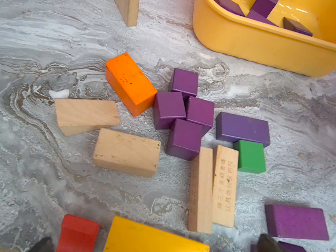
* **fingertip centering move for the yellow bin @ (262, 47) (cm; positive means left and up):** -13.8, 5.6
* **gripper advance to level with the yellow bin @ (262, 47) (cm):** 22.0
